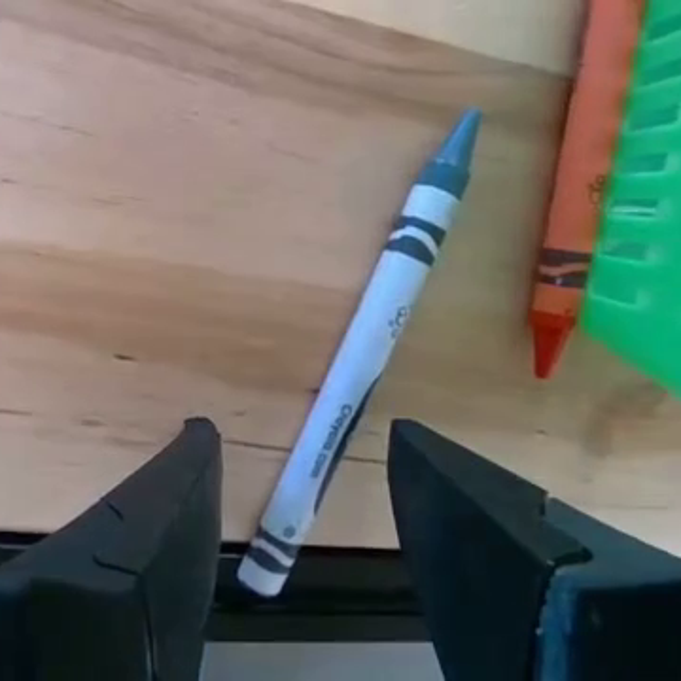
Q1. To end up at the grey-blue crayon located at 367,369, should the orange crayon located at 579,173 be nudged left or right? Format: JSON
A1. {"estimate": "left"}

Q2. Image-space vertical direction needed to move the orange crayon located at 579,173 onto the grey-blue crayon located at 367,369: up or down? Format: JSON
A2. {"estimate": "down"}

